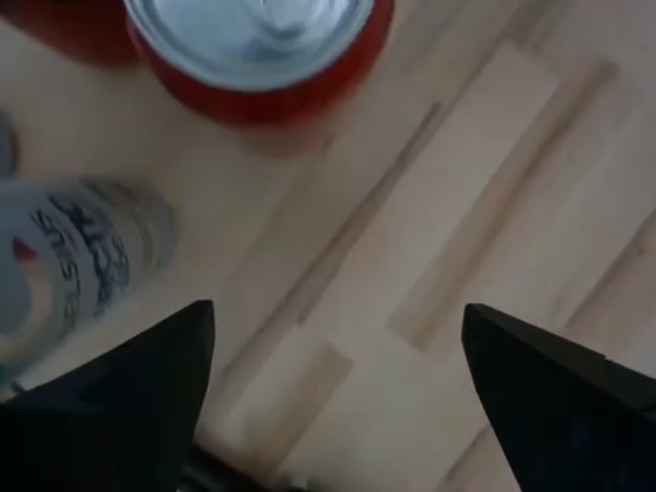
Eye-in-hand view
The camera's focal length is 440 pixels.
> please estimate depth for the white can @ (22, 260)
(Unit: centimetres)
approx. 12.0 cm
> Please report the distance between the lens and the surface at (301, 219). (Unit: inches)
approx. 10.3 in
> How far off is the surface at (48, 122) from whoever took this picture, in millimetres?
approx. 205 mm
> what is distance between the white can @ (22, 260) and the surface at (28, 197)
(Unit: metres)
approx. 0.028 m
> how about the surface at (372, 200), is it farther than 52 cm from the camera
no
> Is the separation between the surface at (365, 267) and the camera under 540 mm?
yes
